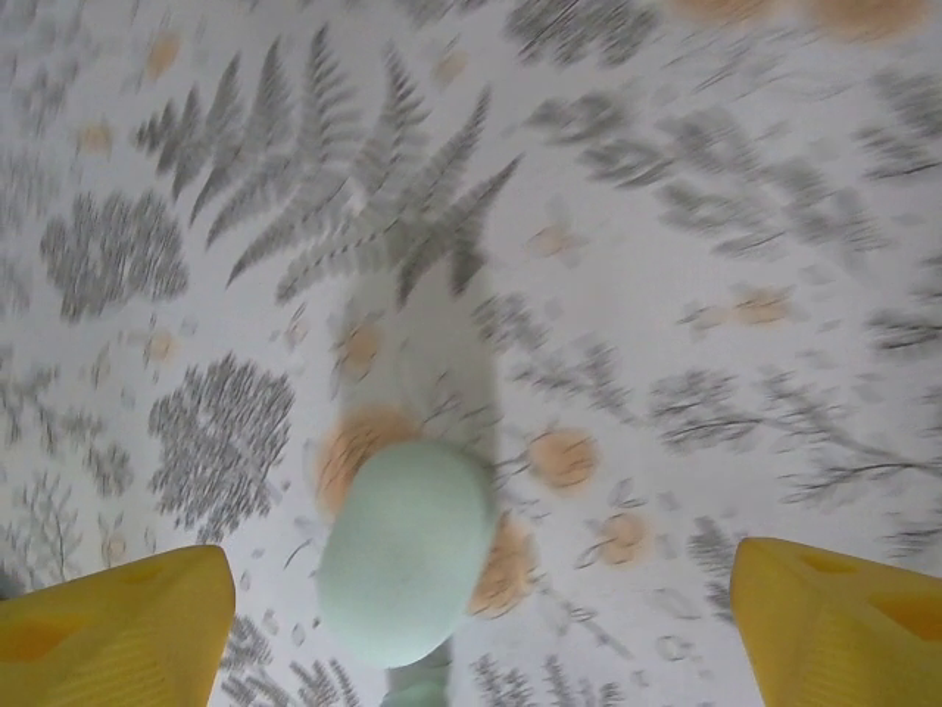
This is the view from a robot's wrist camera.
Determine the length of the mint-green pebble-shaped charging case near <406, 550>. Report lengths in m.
It's about 0.060 m long.
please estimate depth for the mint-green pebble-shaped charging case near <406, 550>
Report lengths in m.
It's 0.148 m away.
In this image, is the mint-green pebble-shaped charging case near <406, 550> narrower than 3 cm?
No
